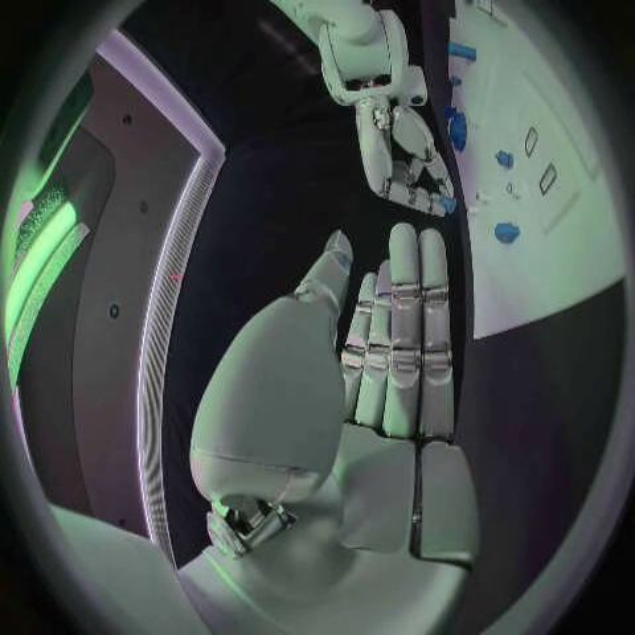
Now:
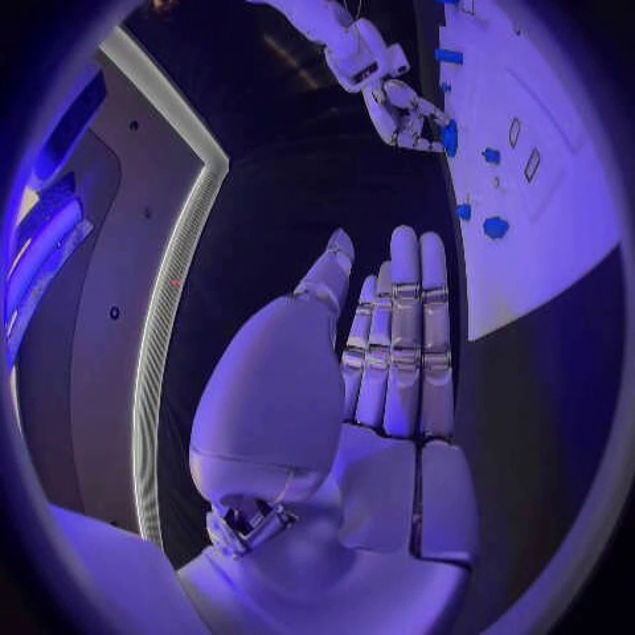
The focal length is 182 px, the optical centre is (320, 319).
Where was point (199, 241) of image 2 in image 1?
[197, 233]
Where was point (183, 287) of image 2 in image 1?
[182, 281]
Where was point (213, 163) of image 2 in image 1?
[209, 152]
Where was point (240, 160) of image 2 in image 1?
[237, 148]
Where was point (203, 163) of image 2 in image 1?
[198, 153]
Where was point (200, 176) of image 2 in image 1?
[196, 166]
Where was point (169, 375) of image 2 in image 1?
[171, 370]
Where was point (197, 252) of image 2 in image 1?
[196, 244]
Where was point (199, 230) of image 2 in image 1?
[196, 222]
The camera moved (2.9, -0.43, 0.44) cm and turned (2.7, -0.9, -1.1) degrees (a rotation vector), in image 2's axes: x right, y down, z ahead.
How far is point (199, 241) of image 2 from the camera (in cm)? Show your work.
Same point in image 1: (197, 233)
Lens distortion: too large to triangulate
Estimated depth: about 128.0 cm
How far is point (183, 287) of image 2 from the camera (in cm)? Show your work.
Same point in image 1: (182, 281)
Lens distortion: too large to triangulate
Estimated depth: about 121.4 cm
